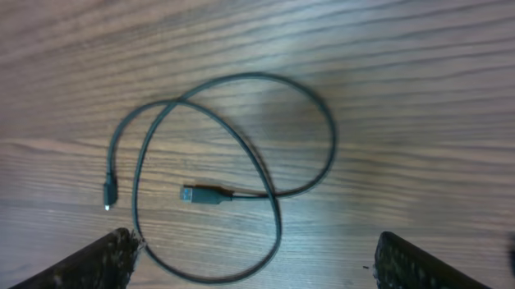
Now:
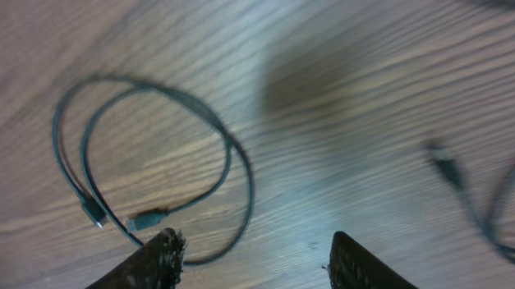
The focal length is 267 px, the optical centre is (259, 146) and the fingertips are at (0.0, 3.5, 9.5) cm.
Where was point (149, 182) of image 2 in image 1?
[214, 160]
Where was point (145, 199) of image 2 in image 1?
[199, 175]
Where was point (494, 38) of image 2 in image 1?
out of view
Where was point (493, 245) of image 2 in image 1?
out of view
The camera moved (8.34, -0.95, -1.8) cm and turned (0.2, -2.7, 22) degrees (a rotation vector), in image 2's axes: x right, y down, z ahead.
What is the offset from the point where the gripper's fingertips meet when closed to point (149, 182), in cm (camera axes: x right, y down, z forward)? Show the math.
Same point in image 1: (214, 160)
Lens distortion: small
With the camera's turn undone = (214, 160) rotated by (-0.2, 2.7, -22) degrees = (235, 174)
Shift in x = 235 - 149 = 86 px
Pixels from centre = 235 - 259 = -24 px
Depth = (focal length * move right - pixels from centre * move ahead) / shift = (267 * 8.34 - (-24) * (-1.8)) / 86 = (2226.78 - 43.2) / 86 = 2183.58 / 86 = 25.4 cm
Right of the camera = (x - centre x) * depth / focal length = (149 - 259) * 25.4 / 267 = -10.5 cm
Down from the camera = (y - centre y) * depth / focal length = (182 - 146) * 25.4 / 267 = 3.4 cm
From the fingertips = (right, down, depth) - fingertips = (-10.5, 3.4, 25.4) - (0.0, 3.5, 9.5) = (-10.5, -0.1, 15.9) cm
Between the fingers? no
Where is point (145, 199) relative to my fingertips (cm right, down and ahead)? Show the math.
Same point in image 1: (199, 175)
Lens distortion: small
With the camera's turn undone = (199, 175) rotated by (-0.2, 2.7, -22) degrees = (227, 194)
Shift in x = 227 - 145 = 82 px
Pixels from centre = 227 - 259 = -32 px
Depth = (focal length * move right - pixels from centre * move ahead) / shift = (267 * 8.34 - (-32) * (-1.8)) / 82 = (2226.78 - 57.6) / 82 = 2169.18 / 82 = 26.5 cm
Right of the camera = (x - centre x) * depth / focal length = (145 - 259) * 26.5 / 267 = -11.3 cm
Down from the camera = (y - centre y) * depth / focal length = (199 - 146) * 26.5 / 267 = 5.3 cm
From the fingertips = (right, down, depth) - fingertips = (-11.3, 5.3, 26.5) - (0.0, 3.5, 9.5) = (-11.3, 1.8, 17.0) cm
Between the fingers? no
